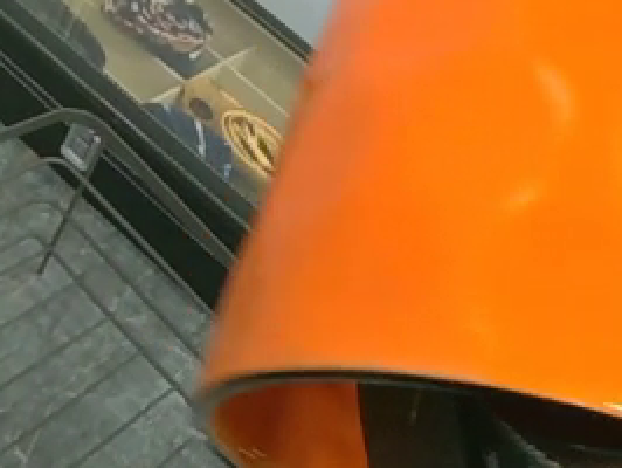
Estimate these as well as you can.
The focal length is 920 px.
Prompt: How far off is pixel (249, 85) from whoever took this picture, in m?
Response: 0.729 metres

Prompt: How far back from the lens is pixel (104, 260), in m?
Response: 0.621 metres

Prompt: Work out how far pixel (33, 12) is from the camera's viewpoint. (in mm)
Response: 632 millimetres

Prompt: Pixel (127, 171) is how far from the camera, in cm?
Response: 62.0 centimetres

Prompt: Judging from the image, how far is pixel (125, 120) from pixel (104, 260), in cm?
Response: 9.8 centimetres

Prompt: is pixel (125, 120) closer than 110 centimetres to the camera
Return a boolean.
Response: true

